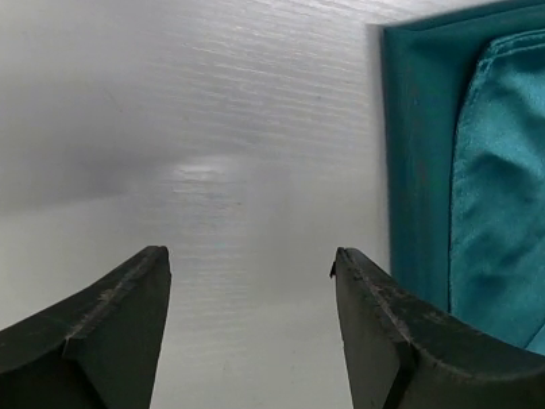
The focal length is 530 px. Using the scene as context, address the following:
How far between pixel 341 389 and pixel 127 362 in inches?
6.52

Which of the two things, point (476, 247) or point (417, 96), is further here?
point (476, 247)

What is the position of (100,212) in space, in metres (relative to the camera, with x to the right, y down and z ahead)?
(-0.055, 0.003, 0.169)

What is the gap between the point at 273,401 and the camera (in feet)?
0.782

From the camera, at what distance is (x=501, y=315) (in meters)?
0.268

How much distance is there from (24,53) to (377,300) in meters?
0.112

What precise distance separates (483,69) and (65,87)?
145 mm

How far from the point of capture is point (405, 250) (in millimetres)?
222

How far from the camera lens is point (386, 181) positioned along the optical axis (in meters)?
0.205

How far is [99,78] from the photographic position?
0.150m

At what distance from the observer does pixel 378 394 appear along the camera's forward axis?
9.8cm

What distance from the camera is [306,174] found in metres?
0.190

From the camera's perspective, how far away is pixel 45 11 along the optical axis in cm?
13.8

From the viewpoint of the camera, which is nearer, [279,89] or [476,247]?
[279,89]

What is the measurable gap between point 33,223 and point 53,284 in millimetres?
24

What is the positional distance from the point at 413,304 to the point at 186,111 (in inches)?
3.78

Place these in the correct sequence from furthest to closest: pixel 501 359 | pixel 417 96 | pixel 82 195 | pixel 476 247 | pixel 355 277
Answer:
pixel 476 247, pixel 417 96, pixel 82 195, pixel 355 277, pixel 501 359

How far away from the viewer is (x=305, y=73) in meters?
0.172

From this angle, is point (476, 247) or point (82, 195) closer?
point (82, 195)

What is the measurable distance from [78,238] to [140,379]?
6.5cm

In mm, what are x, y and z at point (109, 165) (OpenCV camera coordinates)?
(-50, -12, 163)

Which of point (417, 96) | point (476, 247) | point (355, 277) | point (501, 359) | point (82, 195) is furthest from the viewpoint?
point (476, 247)

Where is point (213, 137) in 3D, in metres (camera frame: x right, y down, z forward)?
(-0.019, -0.022, 0.171)
